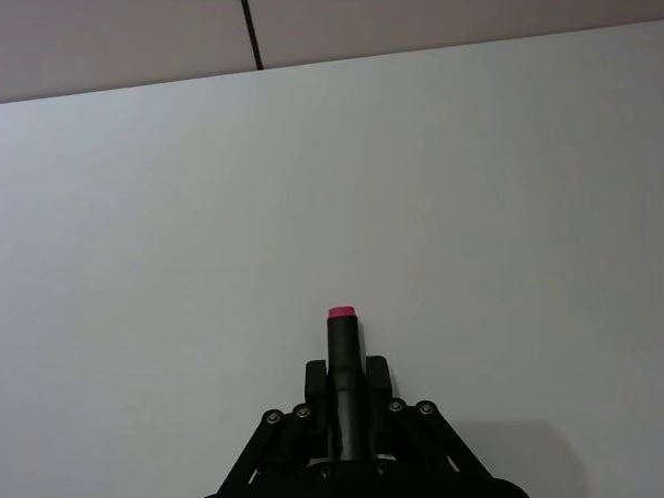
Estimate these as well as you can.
Query: Is the spot at pixel (384, 208) less than 50 centimetres from the camera?
Result: Yes
Query: Is the black pink-tipped pen @ (342, 333) less than 30 centimetres from the camera?
Result: Yes
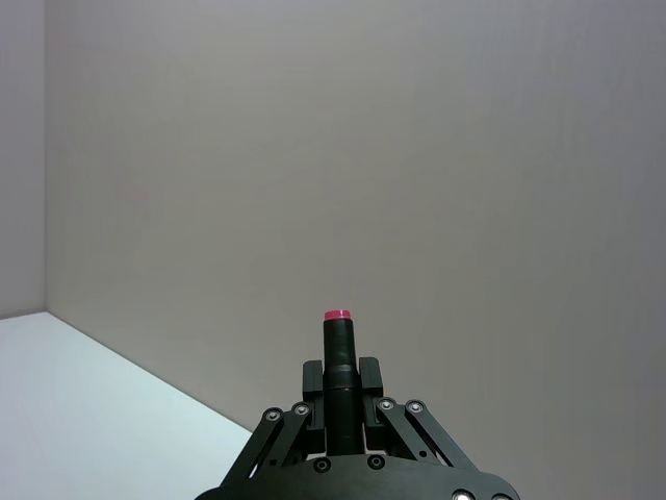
Query: Is the pen @ (335, 359) less than 8 centimetres from the camera?
Result: No
Query: Is the spot at pixel (545, 151) less than 50 centimetres from the camera?
Result: Yes
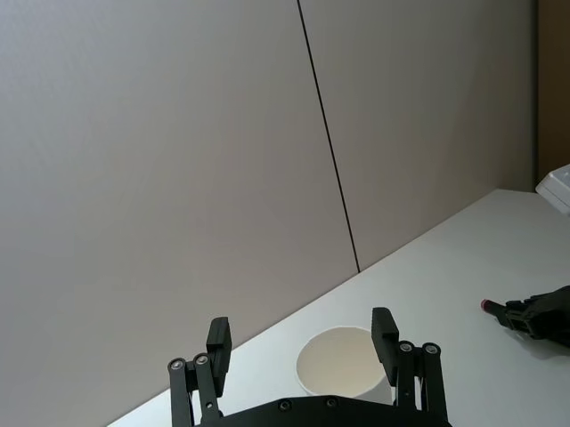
Query: Is the plain white tapered paper cup @ (343, 364) less than 20 centimetres from the camera?
Result: No
Query: Is the spot at pixel (27, 134) less than 19 centimetres from the camera?
Result: No
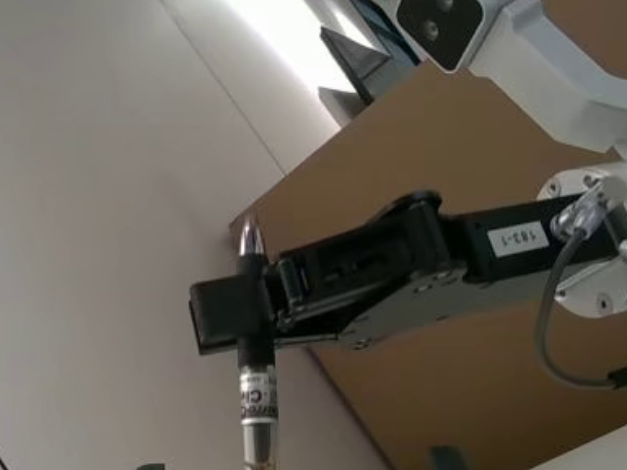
Query: Is the spot at pixel (267, 132) less than 190 centimetres from the camera?
Result: Yes
Query: Is the spot at pixel (173, 166) less than 200 centimetres from the camera?
Result: Yes
